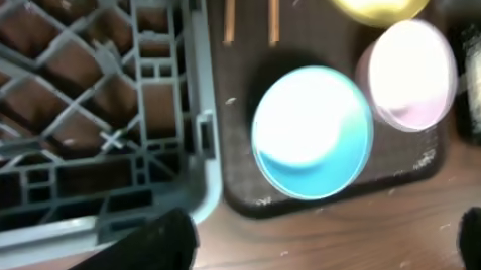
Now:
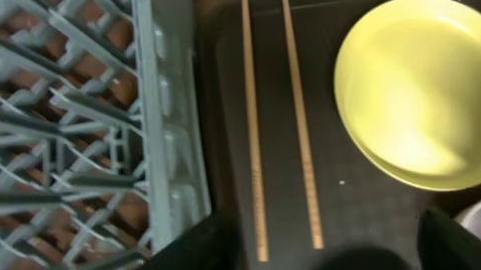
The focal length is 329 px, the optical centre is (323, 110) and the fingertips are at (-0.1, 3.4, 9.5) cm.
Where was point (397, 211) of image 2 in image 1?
[334, 34]
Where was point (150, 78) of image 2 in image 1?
out of view
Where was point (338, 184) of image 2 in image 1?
[293, 3]
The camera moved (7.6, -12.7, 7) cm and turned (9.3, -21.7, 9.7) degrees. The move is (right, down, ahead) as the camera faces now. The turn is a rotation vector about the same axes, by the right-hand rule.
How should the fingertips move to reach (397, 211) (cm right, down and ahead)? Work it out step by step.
In image 1: (334, 34)
Lens distortion: small
Corrected for the turn = (334, 34) rotated by (-9.3, 21.7, -9.7) degrees = (455, 73)
Disparity in y = 73 − 211 = -138 px
Pixels from centre = 73 − 110 = -37 px
Depth = (focal length × move down − pixels from centre × move ahead) / disparity = (329 × (-12.7) − (-37) × 7) / (-138) = (-4178.3 − (-259)) / (-138) = -3919.3 / (-138) = 28.4 cm
Right of the camera = (x − centre x) × depth / focal length = (397 − 323) × 28.4 / 329 = 6.4 cm
Down from the camera = (y − centre y) × depth / focal length = (211 − 110) × 28.4 / 329 = 8.7 cm
Offset = (right, down, depth) − fingertips = (6.4, 8.7, 28.4) − (-0.1, 3.4, 9.5) = (6.5, 5.3, 18.9) cm
Between the fingers? no
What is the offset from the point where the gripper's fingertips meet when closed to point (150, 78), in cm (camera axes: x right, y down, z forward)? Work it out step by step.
In image 1: out of view, so can't triangulate
Depth ≈ 19.4 cm
Right of the camera = (x − centre x) × depth / focal length = (150 − 323) × 19.4 / 329 = -10.2 cm
Down from the camera = (y − centre y) × depth / focal length = (78 − 110) × 19.4 / 329 = -1.9 cm
Offset = (right, down, depth) − fingertips = (-10.2, -1.9, 19.4) − (-0.1, 3.4, 9.5) = (-10.1, -5.3, 9.9) cm
Between the fingers? no
